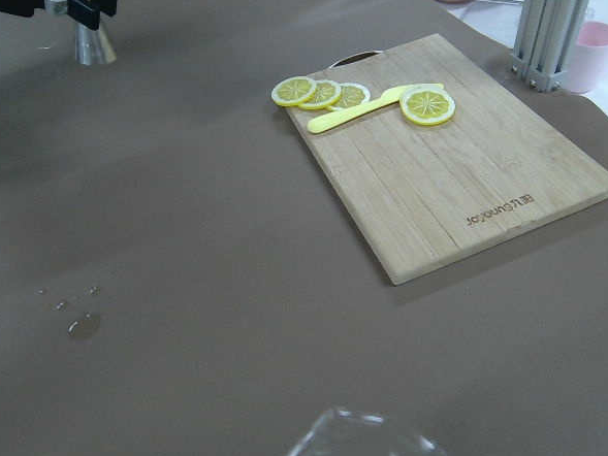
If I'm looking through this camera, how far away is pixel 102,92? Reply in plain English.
Around 27.2 inches.
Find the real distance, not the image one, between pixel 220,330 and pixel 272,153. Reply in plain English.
About 9.0 inches apart.
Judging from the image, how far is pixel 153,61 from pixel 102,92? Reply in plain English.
3.7 inches or so.
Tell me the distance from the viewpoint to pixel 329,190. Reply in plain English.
It's roughly 19.9 inches from the lens.
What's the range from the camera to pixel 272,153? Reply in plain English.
Close to 21.9 inches.
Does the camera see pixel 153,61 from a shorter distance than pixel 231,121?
No.
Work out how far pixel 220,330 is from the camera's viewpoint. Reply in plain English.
Roughly 16.2 inches from the viewpoint.
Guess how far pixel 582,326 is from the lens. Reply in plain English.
About 14.6 inches.
